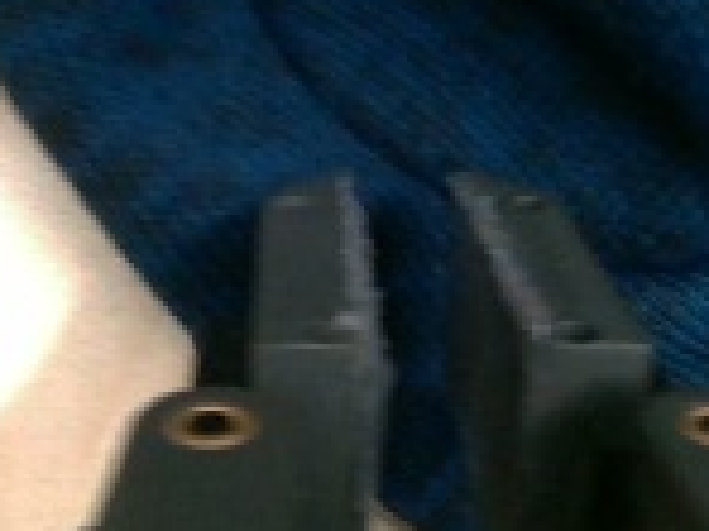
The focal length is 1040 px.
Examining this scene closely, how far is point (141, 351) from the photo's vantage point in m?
0.120

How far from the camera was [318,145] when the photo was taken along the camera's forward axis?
0.103 meters

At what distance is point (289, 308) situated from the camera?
80mm

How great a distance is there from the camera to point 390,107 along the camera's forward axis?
4.07 inches

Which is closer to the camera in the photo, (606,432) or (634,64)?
(606,432)

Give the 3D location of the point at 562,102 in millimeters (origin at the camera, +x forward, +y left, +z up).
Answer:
(104, -21, 16)

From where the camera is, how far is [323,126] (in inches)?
4.11

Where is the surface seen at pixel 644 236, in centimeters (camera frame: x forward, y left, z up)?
(10.4, -2.8, 0.3)

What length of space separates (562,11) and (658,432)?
4.8 cm

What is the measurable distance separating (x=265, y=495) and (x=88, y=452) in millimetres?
59

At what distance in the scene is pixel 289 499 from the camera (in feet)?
0.211

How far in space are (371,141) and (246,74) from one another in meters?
0.014

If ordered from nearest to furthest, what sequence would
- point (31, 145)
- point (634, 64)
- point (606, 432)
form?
point (606, 432) → point (634, 64) → point (31, 145)

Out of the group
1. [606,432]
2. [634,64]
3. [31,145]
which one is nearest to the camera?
[606,432]

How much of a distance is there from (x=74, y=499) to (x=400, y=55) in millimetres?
61

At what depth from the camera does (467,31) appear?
4.13 inches

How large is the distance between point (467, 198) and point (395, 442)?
24 millimetres

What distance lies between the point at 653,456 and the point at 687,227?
0.040 meters

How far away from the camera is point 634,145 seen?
0.104 m

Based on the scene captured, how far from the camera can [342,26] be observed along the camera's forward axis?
0.342ft

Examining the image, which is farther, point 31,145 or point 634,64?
point 31,145

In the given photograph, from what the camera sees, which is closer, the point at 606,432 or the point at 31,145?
the point at 606,432

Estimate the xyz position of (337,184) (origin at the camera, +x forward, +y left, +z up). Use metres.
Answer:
(0.098, 0.002, 0.008)
